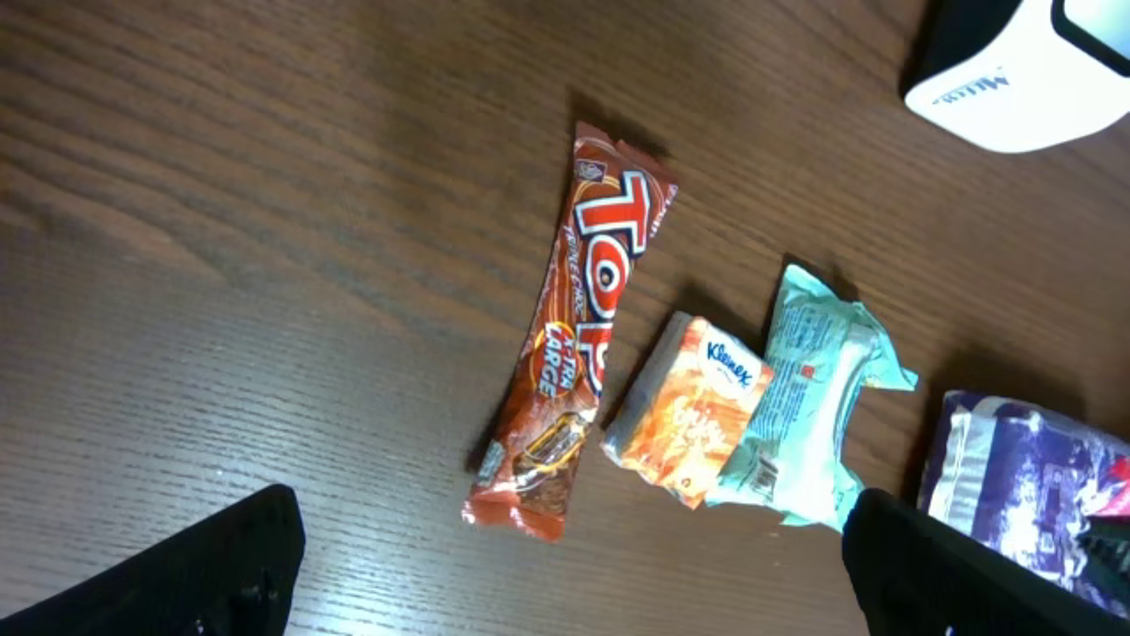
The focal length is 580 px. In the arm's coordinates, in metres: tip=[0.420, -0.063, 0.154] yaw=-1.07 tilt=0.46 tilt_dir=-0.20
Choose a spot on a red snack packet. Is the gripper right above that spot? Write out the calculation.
Red snack packet: at (622, 193)
Going straight down, the gripper lands at: (451, 357)
Error right in the picture ≈ 0.064 m
Error up in the picture ≈ 0.069 m
Picture right, in the arm's axes = (cos(yaw), sin(yaw)) = (cos(-1.07), sin(-1.07)) = (0.480, -0.877)
Picture up, in the arm's axes = (-sin(yaw), cos(yaw)) = (0.877, 0.480)
Move = error right · picture right + error up · picture up = 0.064 · (0.480, -0.877) + 0.069 · (0.877, 0.480) = (0.091, -0.023) m
New position = tip + move = (0.420, -0.063) + (0.091, -0.023) = (0.511, -0.086) m
Distance to move = √(0.091² + (-0.023)²) = 0.094 m
Lined up (within 0.02 m)? 0.094 ≥ 0.02, so no
